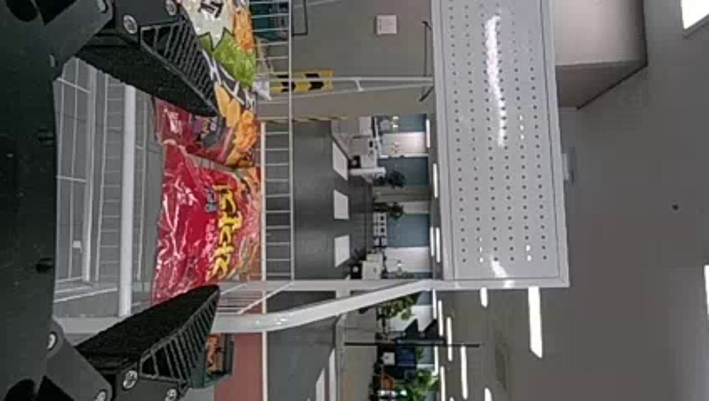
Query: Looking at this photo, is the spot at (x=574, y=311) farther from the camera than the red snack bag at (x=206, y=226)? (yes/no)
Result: yes
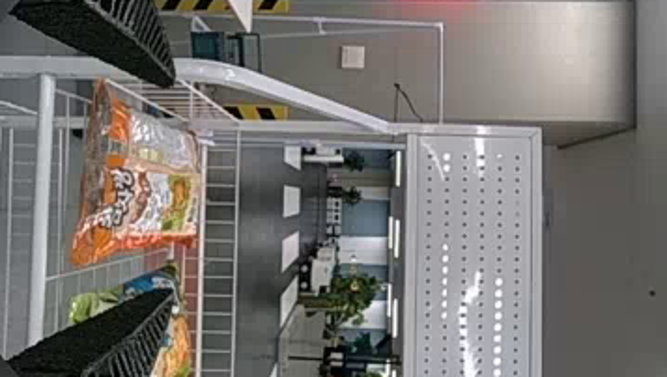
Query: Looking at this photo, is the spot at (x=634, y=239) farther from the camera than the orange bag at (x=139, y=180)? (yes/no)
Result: yes
